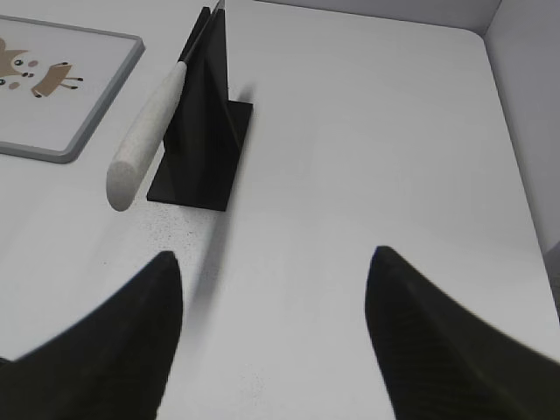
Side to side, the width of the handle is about 2 centimetres.
